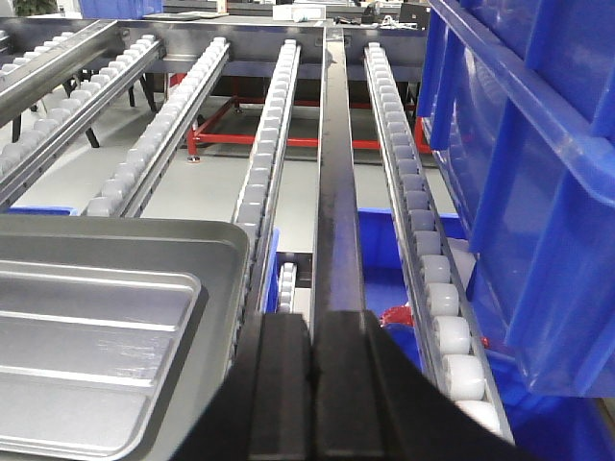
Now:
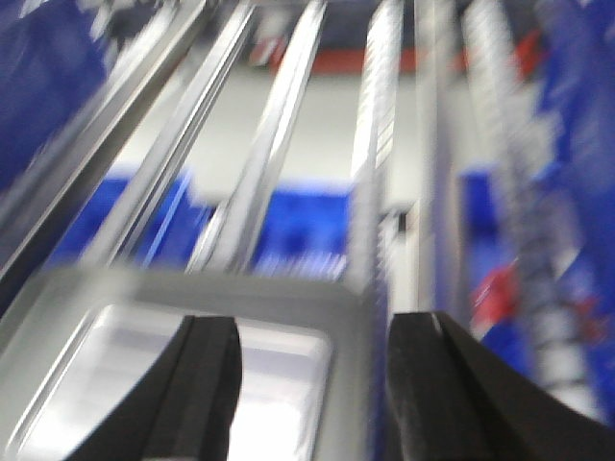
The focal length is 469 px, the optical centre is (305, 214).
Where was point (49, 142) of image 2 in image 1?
out of view
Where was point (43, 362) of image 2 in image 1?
out of view
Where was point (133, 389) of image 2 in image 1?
on the gripper
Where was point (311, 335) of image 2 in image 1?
[180, 273]
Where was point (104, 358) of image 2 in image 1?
out of view
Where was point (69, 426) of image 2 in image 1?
out of view
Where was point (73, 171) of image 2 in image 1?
out of view
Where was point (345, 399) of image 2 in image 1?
[212, 322]
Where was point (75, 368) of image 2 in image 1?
out of view
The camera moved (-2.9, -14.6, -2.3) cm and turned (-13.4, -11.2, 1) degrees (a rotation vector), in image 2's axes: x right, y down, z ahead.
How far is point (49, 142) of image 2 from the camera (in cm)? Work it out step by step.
Same point in image 1: out of view, so can't triangulate
Estimated depth ≈ 65.1 cm
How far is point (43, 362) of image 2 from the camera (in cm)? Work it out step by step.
Same point in image 1: out of view, so can't triangulate
Estimated depth ≈ 40.4 cm
